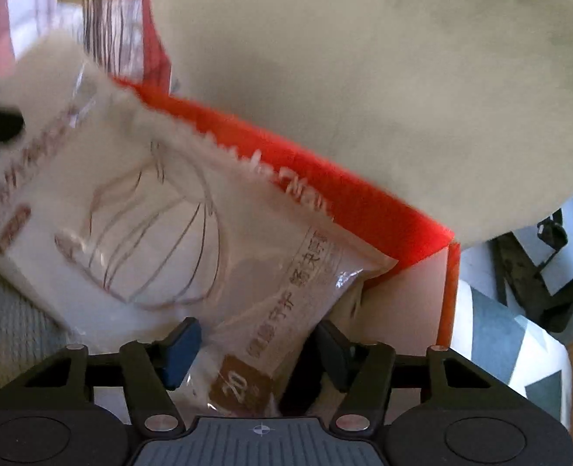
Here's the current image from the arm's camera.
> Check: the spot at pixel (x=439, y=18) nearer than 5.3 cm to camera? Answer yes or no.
No.
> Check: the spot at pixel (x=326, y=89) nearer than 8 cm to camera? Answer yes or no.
No.
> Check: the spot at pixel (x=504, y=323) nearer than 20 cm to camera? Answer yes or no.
No.
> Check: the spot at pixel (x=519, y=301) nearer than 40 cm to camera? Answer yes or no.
No.
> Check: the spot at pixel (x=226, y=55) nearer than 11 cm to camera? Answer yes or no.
No.
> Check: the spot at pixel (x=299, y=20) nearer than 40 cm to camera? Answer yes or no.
Yes.
